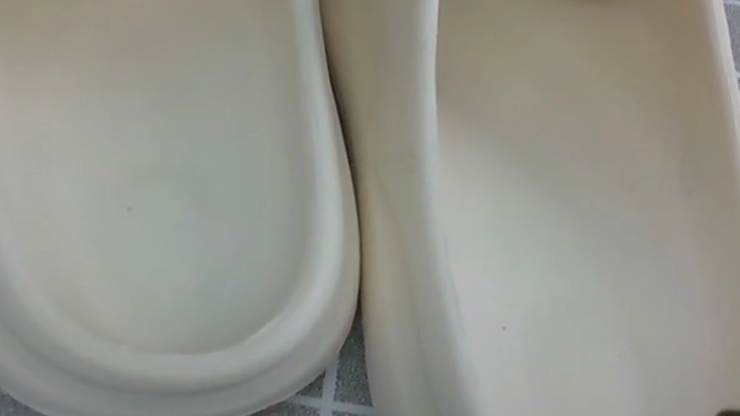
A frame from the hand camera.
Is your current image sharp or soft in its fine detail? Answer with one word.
Soft

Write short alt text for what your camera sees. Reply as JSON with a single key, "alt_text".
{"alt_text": "Close-up from above of two cream slip-on shoes side by side on a grey tiled floor with pale grid lines."}

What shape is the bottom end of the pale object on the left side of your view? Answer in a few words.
Rounded, like a U

Depth to the cream slide at pixel column 576, row 212, please.
27.8 cm

